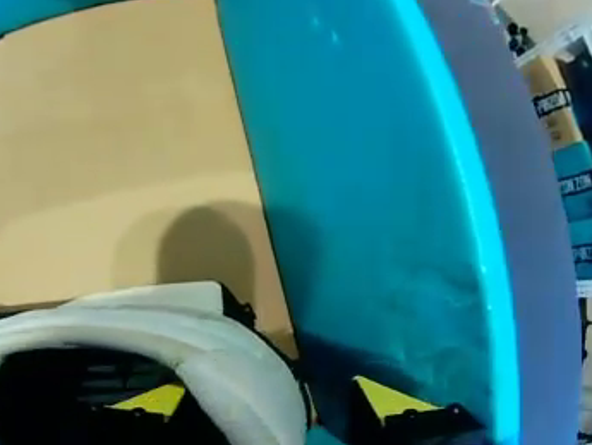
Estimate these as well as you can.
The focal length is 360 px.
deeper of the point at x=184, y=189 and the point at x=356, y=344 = The point at x=184, y=189.
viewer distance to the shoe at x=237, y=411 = 6.4 centimetres.
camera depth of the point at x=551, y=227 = 29.4 centimetres.
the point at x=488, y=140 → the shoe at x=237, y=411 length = 29.9 centimetres.
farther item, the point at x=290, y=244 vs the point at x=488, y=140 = The point at x=488, y=140.
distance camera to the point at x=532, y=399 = 25.4 centimetres.
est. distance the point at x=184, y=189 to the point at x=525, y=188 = 29.1 centimetres.
